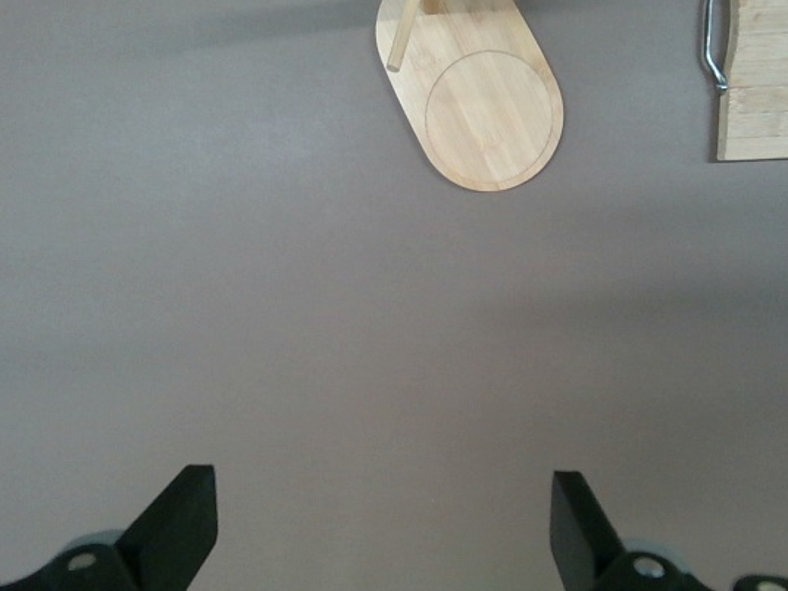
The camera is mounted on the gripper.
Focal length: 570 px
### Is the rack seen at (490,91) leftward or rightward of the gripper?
right

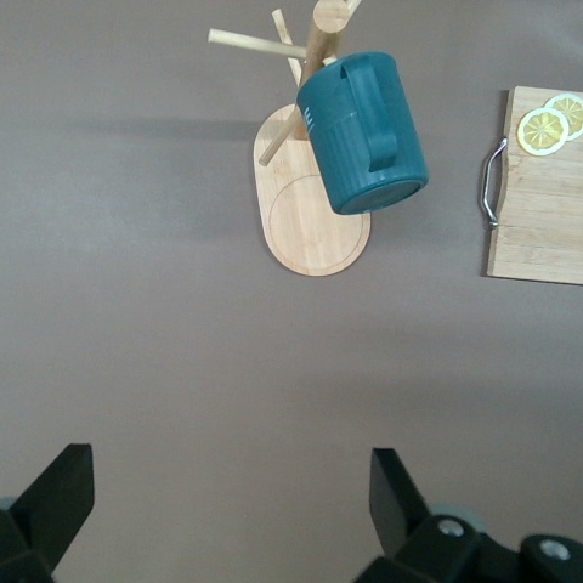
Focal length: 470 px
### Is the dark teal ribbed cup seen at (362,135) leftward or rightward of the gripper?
right

